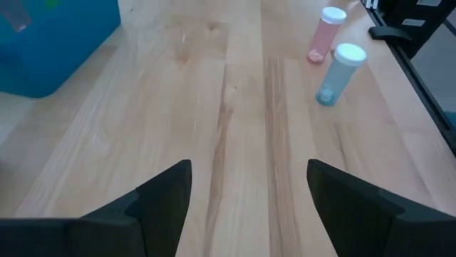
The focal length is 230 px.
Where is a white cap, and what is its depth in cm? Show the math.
Position in the image: (350, 54)
Endpoints: (335, 50), (364, 59)
Size in the image = sqrt((364 - 335)^2 + (59 - 50)^2) = 30 px
Actual size ≈ 2.6 cm
Distance from the camera = focal length * actual size / size in the image = 230 * 2.6 / 30 = 19.9 cm
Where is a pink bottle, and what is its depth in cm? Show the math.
Position in the image: (333, 18)
Endpoints: (315, 32), (333, 38)
Size in the image = sqrt((333 - 315)^2 + (38 - 32)^2) = 19 px
Actual size ≈ 2.2 cm
Distance from the camera = focal length * actual size / size in the image = 230 * 2.2 / 19 = 26.6 cm
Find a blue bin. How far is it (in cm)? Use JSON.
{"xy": [45, 51], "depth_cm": 21.4}
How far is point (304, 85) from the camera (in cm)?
26.9
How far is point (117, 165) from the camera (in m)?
0.195
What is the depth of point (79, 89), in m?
0.244
